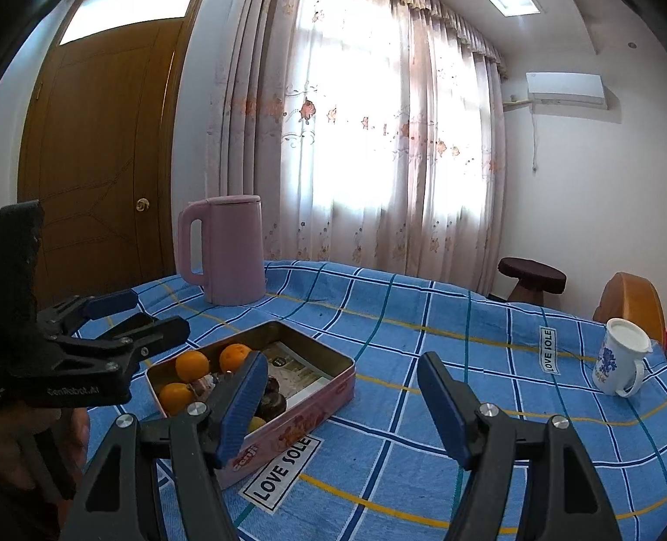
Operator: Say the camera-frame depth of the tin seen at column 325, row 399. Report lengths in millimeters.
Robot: roughly 241 millimeters
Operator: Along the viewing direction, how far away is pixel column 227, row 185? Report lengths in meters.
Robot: roughly 0.992 meters
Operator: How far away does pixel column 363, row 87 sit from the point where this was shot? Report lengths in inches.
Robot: roughly 46.5 inches
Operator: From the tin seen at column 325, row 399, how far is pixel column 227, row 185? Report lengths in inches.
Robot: roughly 38.7 inches
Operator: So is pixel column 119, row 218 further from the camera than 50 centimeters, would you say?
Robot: yes
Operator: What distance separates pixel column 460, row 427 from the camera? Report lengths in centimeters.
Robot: roughly 6.6 centimeters
